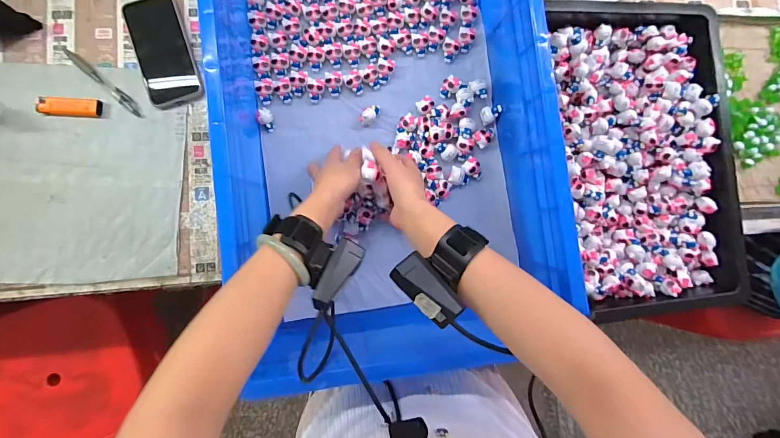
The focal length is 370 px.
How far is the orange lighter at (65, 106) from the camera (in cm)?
52.2
